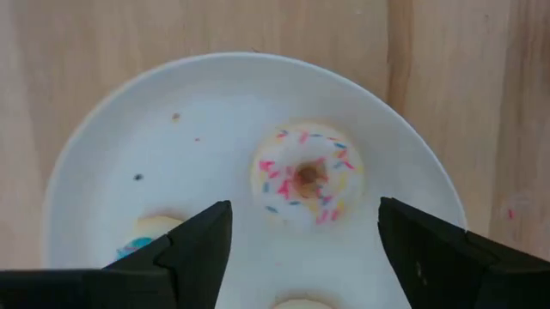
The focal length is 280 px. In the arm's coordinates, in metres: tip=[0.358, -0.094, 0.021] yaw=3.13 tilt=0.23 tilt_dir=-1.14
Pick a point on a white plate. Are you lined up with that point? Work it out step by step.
White plate: at (215, 112)
Going straight down, the gripper lands at: (303, 191)
Error right in the image: about -0.041 m
Error up in the image: about 0.037 m
Image right, in the arm's axes = (cos(yaw), sin(yaw)) = (cos(3.13), sin(3.13)) = (-1.000, 0.012)
Image up, in the arm's axes = (-sin(yaw), cos(yaw)) = (-0.012, -1.000)
Move = error right * image right + error up * image up = -0.041 * (-1.000, 0.012) + 0.037 * (-0.012, -1.000) = (0.041, -0.037) m
Target = tip + move = (0.358, -0.094) + (0.041, -0.037) = (0.399, -0.131) m
Length of the move = sqrt(0.041^2 + (-0.037)^2) = 0.055 m
Lined up (within 0.02 m)? 0.055 >= 0.02, so no
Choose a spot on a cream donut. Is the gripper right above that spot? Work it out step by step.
Cream donut: at (307, 178)
Going straight down, the gripper lands at: (303, 191)
Error right in the image: about 0.002 m
Error up in the image: about 0.006 m
Image right, in the arm's axes = (cos(yaw), sin(yaw)) = (cos(3.13), sin(3.13)) = (-1.000, 0.012)
Image up, in the arm's axes = (-sin(yaw), cos(yaw)) = (-0.012, -1.000)
Move = error right * image right + error up * image up = 0.002 * (-1.000, 0.012) + 0.006 * (-0.012, -1.000) = (-0.002, -0.006) m
Target = tip + move = (0.358, -0.094) + (-0.002, -0.006) = (0.356, -0.100) m
Length of the move = sqrt((-0.002)^2 + (-0.006)^2) = 0.006 m
Lined up (within 0.02 m)? 0.006 < 0.02, so yes
